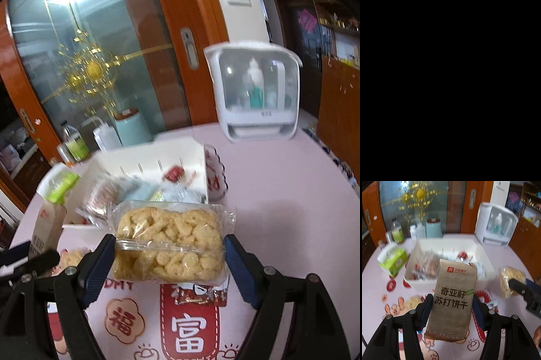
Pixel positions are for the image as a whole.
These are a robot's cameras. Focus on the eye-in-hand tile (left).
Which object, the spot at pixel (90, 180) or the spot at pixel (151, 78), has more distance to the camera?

The spot at pixel (151, 78).

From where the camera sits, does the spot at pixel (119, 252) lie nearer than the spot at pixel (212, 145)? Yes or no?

yes

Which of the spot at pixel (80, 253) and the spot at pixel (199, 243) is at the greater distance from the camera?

The spot at pixel (80, 253) is deeper.

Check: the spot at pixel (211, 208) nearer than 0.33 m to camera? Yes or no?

yes

